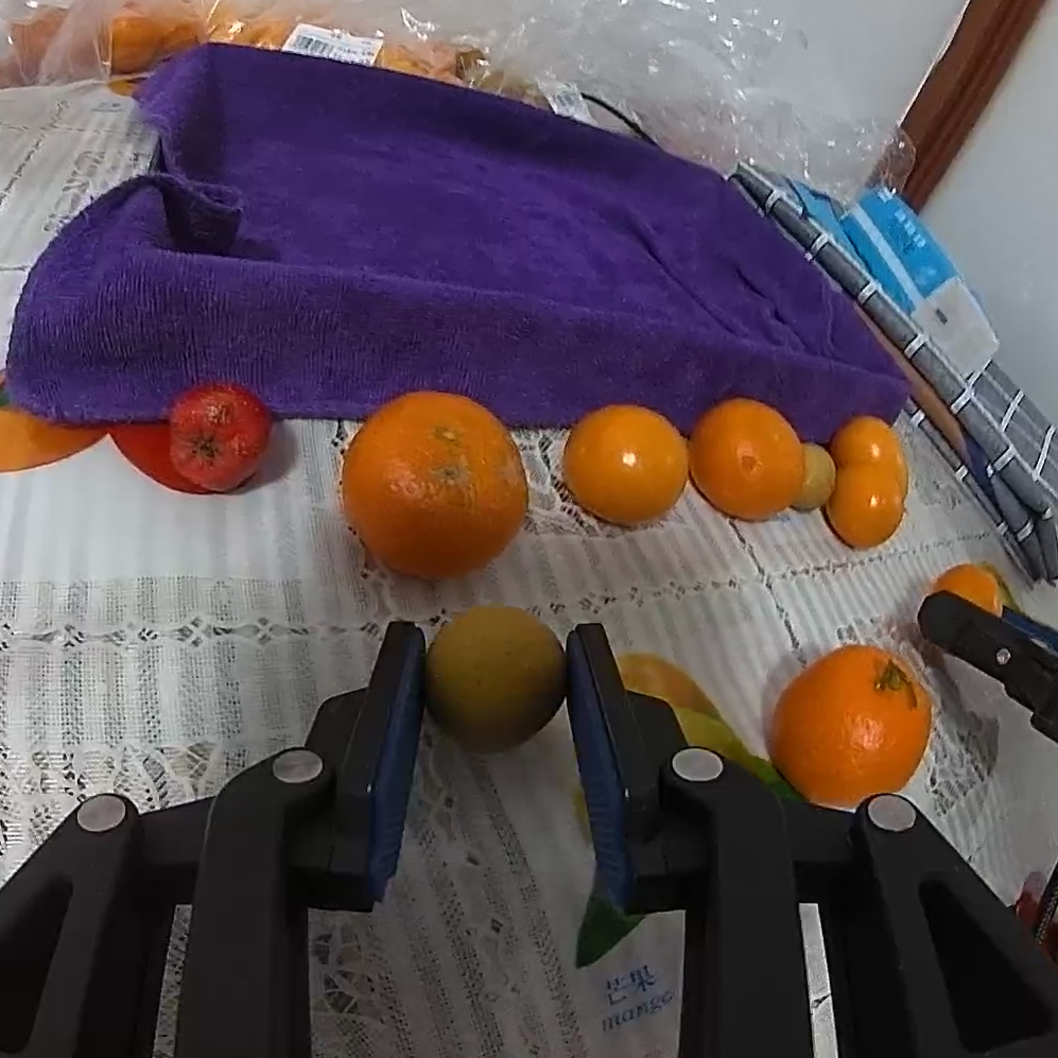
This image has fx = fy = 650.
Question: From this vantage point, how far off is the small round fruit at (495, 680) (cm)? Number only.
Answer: 10.5

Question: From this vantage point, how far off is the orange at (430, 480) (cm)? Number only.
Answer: 12.9

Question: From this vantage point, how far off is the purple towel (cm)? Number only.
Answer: 21.6

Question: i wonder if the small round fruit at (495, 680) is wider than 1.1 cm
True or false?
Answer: True

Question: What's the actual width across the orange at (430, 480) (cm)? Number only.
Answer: 3.9

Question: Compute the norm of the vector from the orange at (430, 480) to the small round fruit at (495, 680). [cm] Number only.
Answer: 4.3

